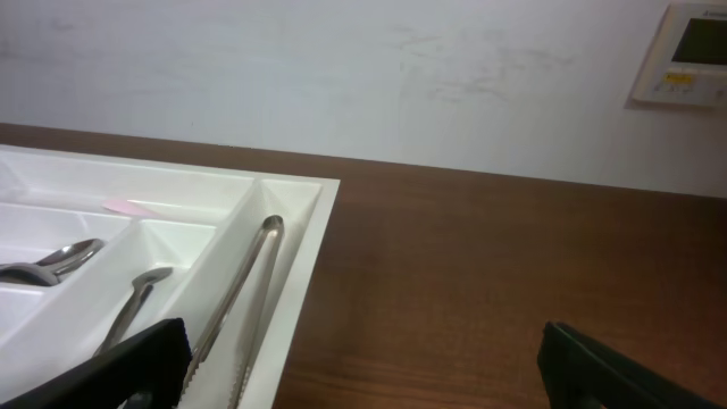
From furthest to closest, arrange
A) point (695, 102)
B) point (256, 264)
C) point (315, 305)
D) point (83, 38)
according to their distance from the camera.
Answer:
point (83, 38), point (695, 102), point (256, 264), point (315, 305)

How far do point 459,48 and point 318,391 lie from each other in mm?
472

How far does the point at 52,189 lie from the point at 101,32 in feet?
0.892

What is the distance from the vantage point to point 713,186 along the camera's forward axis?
0.574 meters

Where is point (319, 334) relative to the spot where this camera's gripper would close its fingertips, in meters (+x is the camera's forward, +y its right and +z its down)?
(0.208, -0.033, 0.073)

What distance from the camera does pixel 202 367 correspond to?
26.8 cm

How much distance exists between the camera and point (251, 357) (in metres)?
0.278

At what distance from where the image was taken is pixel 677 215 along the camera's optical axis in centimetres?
52.3

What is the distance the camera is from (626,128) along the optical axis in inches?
21.58

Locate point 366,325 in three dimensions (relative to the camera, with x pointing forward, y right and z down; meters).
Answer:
(0.314, 0.005, 0.104)

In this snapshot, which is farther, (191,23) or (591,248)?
(191,23)

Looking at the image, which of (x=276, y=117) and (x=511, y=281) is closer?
(x=511, y=281)

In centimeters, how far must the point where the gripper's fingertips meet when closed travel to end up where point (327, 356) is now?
20.9

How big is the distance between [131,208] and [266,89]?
267mm

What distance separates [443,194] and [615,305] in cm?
24.3

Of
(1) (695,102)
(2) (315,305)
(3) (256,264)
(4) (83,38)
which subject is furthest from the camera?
(4) (83,38)

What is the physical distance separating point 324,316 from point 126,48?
54.5 centimetres

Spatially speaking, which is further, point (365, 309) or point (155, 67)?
point (155, 67)

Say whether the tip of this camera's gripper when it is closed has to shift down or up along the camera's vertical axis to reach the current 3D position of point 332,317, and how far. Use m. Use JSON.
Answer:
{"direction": "down", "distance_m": 0.064}

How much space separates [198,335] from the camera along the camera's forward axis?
0.956 feet

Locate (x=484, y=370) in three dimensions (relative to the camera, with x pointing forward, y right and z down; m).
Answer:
(0.282, 0.096, 0.129)

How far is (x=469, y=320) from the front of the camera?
326mm

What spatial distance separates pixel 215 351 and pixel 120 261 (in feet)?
0.412

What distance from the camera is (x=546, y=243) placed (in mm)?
440

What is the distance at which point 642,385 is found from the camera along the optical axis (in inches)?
2.45

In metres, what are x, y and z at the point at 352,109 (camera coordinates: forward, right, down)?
(0.583, -0.012, -0.148)

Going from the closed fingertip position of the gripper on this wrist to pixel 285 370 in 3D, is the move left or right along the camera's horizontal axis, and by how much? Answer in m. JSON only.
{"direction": "left", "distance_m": 0.055}
